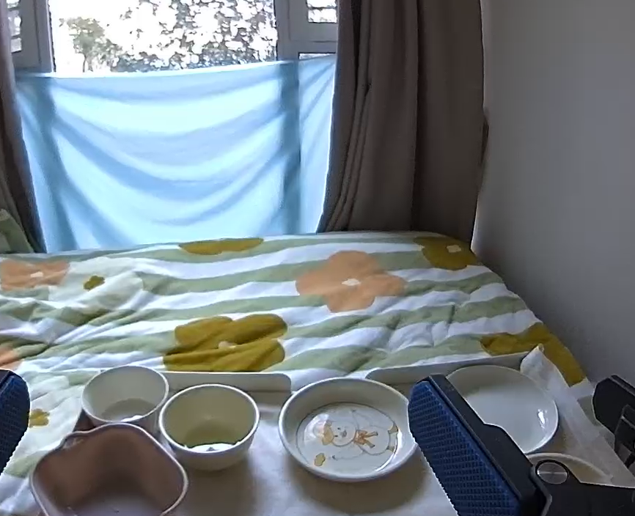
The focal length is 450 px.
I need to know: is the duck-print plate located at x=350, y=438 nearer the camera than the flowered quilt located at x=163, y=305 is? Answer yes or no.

Yes

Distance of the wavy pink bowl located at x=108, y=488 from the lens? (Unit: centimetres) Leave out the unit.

45.4

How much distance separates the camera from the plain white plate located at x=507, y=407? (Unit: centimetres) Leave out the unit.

60.6

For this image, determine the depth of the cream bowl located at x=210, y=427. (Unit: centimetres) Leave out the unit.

55.0

